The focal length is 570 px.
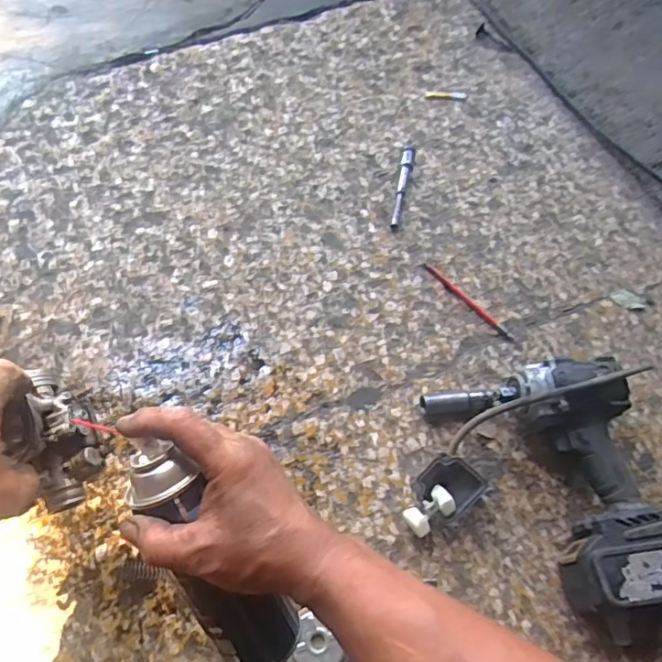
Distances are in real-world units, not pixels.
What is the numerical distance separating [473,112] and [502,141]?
0.216ft

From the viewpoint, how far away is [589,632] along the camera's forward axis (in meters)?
0.56

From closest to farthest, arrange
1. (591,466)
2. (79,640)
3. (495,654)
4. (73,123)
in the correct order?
1. (495,654)
2. (79,640)
3. (591,466)
4. (73,123)

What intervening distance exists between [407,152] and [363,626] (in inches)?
26.04

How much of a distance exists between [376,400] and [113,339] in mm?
319

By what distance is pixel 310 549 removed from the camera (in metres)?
0.31

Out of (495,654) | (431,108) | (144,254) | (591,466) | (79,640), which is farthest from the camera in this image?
(431,108)

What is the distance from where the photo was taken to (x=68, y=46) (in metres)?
0.88

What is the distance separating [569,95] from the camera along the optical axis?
0.89 m

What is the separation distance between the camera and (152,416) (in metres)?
0.32

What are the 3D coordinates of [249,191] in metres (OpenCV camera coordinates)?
(-0.112, -0.188, 0.772)

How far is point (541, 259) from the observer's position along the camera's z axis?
2.513 feet

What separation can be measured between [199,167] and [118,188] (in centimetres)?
11.4

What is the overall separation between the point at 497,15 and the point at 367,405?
707mm

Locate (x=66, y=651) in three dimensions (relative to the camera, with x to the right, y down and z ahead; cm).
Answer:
(-25.2, 30.5, 50.6)

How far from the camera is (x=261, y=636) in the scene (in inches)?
13.84

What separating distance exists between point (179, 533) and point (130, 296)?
0.44 meters

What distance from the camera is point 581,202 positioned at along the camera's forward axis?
817 millimetres

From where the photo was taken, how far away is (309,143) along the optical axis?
2.698 feet

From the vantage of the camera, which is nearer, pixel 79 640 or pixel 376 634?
pixel 376 634

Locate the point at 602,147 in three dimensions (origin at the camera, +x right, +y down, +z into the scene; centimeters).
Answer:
(38.4, -26.0, 86.1)

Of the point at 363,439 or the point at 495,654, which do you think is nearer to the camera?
the point at 495,654

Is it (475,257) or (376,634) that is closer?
(376,634)
